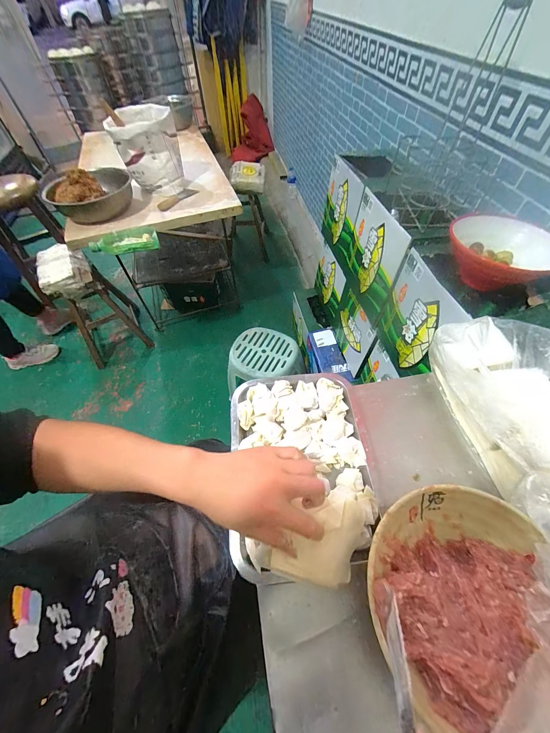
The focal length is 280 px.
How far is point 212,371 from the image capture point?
145.9 cm

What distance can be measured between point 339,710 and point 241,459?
243mm

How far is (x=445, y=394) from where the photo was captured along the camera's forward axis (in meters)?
0.429

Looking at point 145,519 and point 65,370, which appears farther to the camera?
point 65,370

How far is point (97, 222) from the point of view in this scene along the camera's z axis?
985 millimetres

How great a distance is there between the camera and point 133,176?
3.554 ft

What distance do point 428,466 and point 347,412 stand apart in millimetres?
127

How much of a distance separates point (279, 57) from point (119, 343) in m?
2.210

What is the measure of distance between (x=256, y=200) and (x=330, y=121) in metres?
0.839

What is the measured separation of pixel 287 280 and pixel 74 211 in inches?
48.73

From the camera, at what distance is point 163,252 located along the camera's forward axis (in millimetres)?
1575

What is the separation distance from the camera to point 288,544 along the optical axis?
0.897 ft

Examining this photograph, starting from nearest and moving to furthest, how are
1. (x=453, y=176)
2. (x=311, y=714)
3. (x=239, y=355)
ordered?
(x=311, y=714) < (x=453, y=176) < (x=239, y=355)

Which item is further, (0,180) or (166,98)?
(166,98)

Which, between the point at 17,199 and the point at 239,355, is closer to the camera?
the point at 239,355

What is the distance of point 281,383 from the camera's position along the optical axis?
0.417 metres

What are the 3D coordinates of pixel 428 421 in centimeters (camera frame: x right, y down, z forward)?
(22.9, 8.2, 41.2)

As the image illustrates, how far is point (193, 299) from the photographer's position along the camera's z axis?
174.2 centimetres

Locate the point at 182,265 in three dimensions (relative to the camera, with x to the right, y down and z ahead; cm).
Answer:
(-54.0, -58.8, 160.7)

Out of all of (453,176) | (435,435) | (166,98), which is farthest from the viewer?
(166,98)

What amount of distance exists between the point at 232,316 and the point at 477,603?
1639mm

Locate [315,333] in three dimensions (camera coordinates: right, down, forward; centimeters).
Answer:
(17.2, -13.9, 116.0)

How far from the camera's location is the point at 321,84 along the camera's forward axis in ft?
4.409
